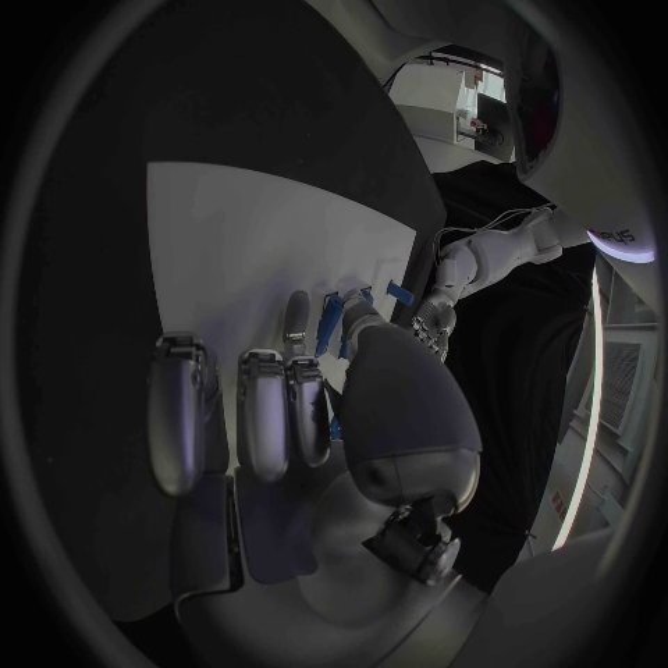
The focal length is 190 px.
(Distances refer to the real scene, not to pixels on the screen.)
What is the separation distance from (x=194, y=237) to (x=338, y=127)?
0.404 ft

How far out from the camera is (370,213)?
0.188 meters

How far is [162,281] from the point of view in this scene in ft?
0.234

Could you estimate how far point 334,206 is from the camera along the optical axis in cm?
14.4

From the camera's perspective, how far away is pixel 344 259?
0.594 ft

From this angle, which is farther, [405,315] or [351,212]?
[405,315]

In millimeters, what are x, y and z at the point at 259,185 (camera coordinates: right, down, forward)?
(-40, -69, 92)

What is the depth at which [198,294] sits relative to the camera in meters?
0.088

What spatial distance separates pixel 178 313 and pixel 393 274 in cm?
29.3

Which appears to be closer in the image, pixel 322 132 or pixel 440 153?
pixel 322 132

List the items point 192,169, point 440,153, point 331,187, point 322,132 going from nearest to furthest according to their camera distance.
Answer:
point 192,169 → point 322,132 → point 331,187 → point 440,153

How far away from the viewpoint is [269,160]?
0.294ft

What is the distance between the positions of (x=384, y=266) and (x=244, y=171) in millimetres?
219

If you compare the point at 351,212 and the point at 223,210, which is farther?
the point at 351,212

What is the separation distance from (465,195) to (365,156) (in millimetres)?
1399

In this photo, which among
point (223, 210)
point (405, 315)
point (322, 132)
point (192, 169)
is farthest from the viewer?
point (405, 315)

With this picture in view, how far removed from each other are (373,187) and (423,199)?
0.224 metres

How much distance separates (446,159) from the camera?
100.9 cm

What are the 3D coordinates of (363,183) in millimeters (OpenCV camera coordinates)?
(35, -119, 162)

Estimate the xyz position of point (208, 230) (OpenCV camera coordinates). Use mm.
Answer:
(-63, -43, 80)

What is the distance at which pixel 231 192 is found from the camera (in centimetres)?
8.2

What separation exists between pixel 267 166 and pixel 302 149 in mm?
29

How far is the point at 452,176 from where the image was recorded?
98.0 cm
